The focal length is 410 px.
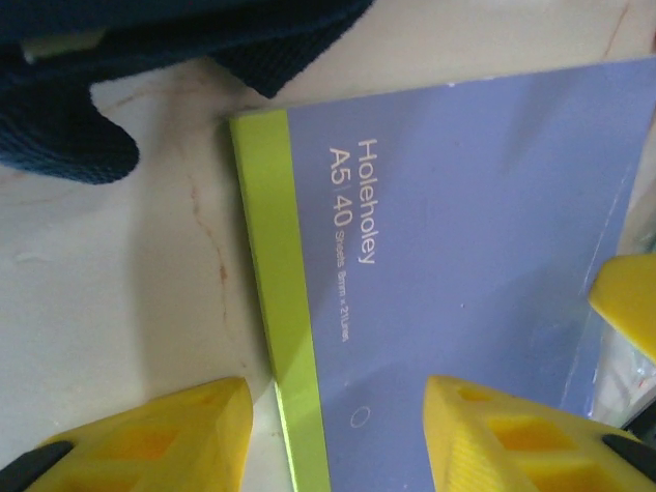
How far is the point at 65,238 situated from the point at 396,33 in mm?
71

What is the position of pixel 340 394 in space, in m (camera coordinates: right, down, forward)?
(0.003, 0.038, 0.104)

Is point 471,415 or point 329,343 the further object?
point 329,343

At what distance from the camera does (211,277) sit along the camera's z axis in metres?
0.077

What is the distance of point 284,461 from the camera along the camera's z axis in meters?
0.105

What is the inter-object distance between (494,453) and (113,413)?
0.222 feet

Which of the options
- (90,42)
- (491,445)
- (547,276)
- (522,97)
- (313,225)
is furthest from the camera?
(547,276)

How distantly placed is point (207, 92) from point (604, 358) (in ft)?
0.737

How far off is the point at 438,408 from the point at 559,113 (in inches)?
3.53

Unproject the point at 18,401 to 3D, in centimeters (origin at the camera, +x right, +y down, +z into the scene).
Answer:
(-5.2, 2.6, 6.8)

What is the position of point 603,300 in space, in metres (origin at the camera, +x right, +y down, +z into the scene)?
(0.073, 0.015, 0.107)

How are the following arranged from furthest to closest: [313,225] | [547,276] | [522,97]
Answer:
[547,276] > [522,97] > [313,225]

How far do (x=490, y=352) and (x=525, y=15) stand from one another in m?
0.103

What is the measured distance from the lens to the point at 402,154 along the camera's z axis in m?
0.089

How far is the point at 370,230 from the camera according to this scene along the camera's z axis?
0.298ft

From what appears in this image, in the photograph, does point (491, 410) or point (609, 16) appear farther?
point (609, 16)

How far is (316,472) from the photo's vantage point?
0.111m

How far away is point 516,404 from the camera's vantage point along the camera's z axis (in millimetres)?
74

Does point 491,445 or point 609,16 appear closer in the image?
point 491,445

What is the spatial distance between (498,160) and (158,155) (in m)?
0.085

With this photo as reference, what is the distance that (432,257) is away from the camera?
0.348 feet

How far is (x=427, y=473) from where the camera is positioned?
0.146 meters

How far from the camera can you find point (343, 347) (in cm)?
9.9
